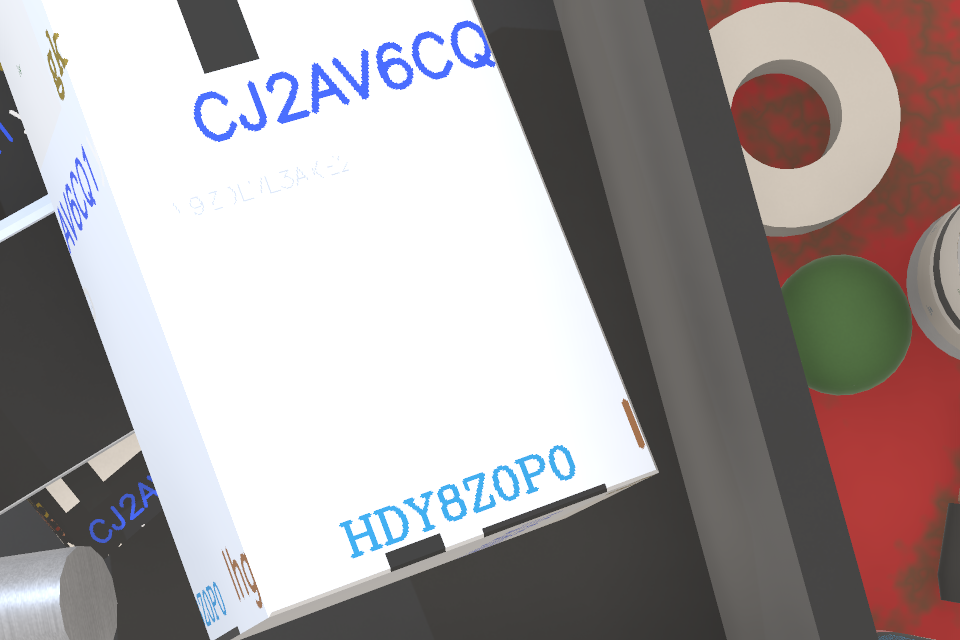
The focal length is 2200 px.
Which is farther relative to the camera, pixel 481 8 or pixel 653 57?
pixel 481 8

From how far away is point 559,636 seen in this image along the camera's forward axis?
2.067ft

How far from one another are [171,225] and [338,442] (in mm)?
60

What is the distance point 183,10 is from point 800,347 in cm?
21.0

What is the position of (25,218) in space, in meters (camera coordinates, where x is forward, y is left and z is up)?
(0.541, 0.112, 0.025)

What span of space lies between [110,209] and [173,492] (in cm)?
7.1

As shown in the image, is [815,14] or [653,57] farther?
[815,14]

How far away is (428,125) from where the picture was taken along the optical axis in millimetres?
502

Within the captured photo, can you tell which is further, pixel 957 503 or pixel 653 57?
pixel 957 503

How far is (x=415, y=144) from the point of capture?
50.0 cm

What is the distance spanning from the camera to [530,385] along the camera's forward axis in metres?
0.494

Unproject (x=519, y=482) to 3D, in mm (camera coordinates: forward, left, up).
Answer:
(487, -9, -36)

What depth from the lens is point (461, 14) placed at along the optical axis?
511mm

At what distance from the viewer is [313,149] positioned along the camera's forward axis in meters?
0.492

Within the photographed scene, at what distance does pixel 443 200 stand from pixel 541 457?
0.062 m

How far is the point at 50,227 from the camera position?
54.4 centimetres

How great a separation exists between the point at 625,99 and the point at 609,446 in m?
0.099

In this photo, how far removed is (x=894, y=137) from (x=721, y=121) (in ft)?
0.551

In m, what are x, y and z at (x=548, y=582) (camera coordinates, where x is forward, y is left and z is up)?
(0.631, -0.020, -0.075)

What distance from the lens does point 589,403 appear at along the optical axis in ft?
1.630

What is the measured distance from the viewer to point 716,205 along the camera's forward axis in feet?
1.556
